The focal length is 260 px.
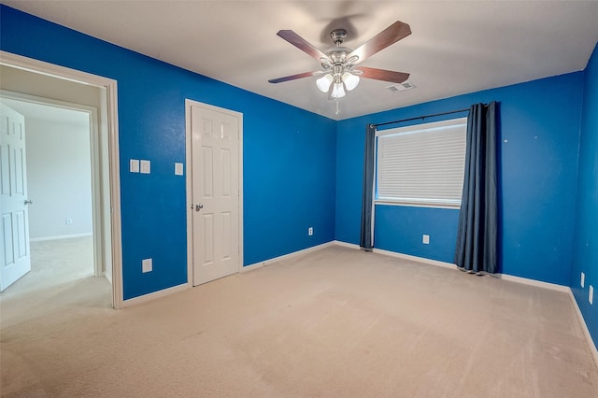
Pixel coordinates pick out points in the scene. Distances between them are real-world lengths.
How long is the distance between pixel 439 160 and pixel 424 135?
18.0 inches

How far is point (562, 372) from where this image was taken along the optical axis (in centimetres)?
165

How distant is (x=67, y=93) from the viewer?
2943 millimetres

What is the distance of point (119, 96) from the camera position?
7.80 feet

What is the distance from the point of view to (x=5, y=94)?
8.41ft

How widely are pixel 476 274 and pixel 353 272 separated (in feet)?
5.31

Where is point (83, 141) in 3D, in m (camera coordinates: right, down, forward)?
(-4.98, -1.33, 5.91)

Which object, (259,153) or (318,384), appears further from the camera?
(259,153)

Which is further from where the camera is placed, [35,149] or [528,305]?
[35,149]

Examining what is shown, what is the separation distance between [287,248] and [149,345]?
2.45 m

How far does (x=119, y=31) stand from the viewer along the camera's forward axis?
212 centimetres

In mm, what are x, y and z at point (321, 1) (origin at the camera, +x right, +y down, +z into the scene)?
(156, -1342, 1735)

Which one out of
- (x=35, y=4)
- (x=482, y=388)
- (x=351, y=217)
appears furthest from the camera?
(x=351, y=217)

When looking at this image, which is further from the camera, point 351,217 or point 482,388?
point 351,217

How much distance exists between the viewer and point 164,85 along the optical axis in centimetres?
268

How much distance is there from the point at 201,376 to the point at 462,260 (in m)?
3.45

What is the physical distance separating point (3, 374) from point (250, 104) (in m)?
3.27

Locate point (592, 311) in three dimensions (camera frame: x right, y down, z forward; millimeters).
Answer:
(2235, 857, 1943)

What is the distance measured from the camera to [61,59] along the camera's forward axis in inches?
81.7

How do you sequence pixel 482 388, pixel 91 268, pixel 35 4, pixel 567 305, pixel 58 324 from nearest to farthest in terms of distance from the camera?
pixel 482 388
pixel 35 4
pixel 58 324
pixel 567 305
pixel 91 268

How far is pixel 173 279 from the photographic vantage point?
111 inches

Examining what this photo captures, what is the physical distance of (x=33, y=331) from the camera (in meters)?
2.04

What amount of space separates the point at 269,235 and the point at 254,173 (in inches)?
38.3
